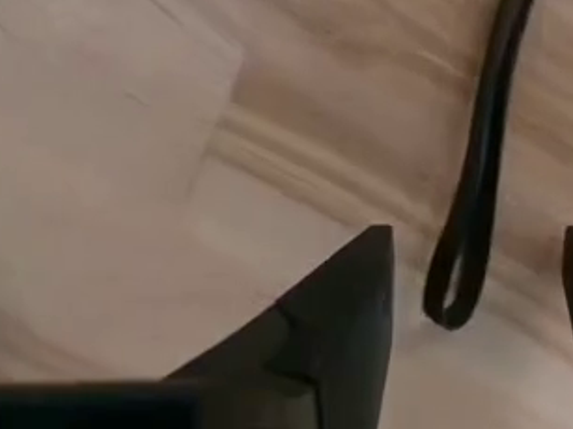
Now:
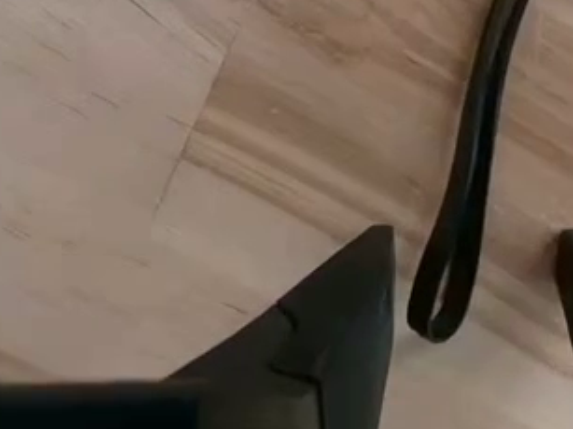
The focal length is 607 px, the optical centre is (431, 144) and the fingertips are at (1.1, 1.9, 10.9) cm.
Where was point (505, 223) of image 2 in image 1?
[516, 216]
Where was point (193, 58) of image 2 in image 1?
[215, 59]
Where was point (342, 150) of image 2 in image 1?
[358, 145]
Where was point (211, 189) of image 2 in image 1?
[234, 183]
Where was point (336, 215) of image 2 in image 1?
[353, 208]
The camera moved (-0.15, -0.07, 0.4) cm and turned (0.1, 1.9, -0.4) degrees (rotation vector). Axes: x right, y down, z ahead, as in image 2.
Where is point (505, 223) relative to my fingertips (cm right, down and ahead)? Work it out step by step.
Same point in image 1: (516, 216)
Lens distortion: small
Corrected for the turn = (516, 216) rotated by (-0.1, -1.9, 0.4) degrees = (495, 217)
Shift in x = 495 - 505 = -10 px
Pixels from centre = 495 - 431 = 64 px
Depth = (focal length · move right - pixels from centre · move ahead) / shift = (607 · (-0.15) - 64 · 0.4) / (-10) = (-91.05 - 25.6) / (-10) = -116.65 / (-10) = 11.7 cm
Right of the camera = (x - centre x) · depth / focal length = (505 - 431) · 11.7 / 607 = 1.4 cm
Down from the camera = (y - centre y) · depth / focal length = (223 - 144) · 11.7 / 607 = 1.5 cm
From the fingertips = (right, down, depth) - fingertips = (1.4, 1.5, 11.7) - (1.1, 1.9, 10.9) = (0.3, -0.4, 0.8) cm
Between the fingers? maybe
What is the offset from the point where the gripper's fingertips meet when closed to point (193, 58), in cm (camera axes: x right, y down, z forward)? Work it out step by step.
Same point in image 1: (215, 59)
Lens distortion: small
Corrected for the turn = (215, 59) rotated by (-0.1, -1.9, 0.4) degrees = (193, 57)
Shift in y = 57 - 58 = -1 px, too small to triangulate
Depth ≈ 10.3 cm
Right of the camera = (x - centre x) · depth / focal length = (193 - 431) · 10.3 / 607 = -4.0 cm
Down from the camera = (y - centre y) · depth / focal length = (58 - 144) · 10.3 / 607 = -1.5 cm
From the fingertips = (right, down, depth) - fingertips = (-4.0, -1.5, 10.3) - (1.1, 1.9, 10.9) = (-5.1, -3.4, -0.6) cm
Between the fingers? no
